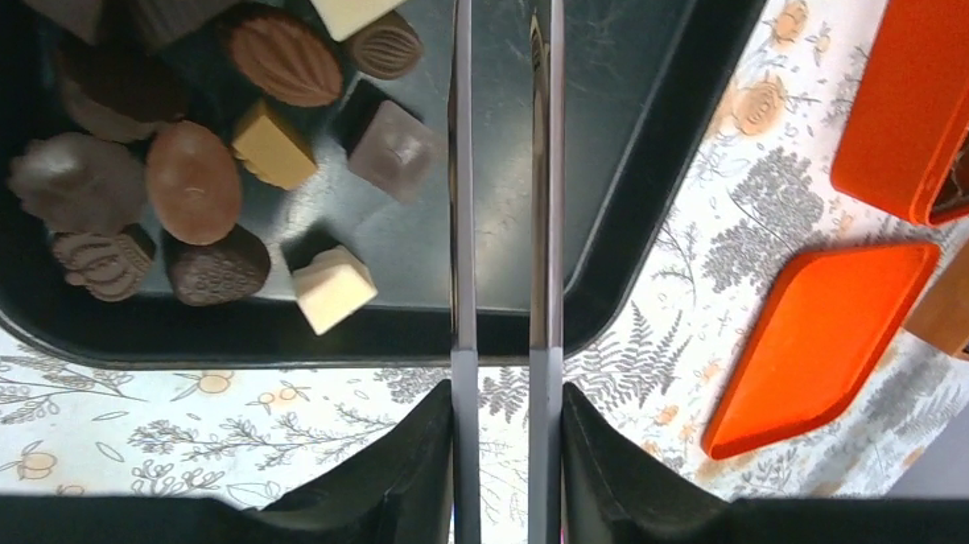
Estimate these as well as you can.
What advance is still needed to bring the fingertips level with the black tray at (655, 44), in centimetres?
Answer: ~15.6 centimetres
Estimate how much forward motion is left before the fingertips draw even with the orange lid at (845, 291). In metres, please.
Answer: ~0.201 metres
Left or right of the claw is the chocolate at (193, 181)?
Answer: left
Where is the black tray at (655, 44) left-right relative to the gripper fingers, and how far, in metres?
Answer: right 0.060 metres
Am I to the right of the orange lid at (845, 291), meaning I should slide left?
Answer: nope
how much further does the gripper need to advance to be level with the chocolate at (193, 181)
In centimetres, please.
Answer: ~5.6 centimetres
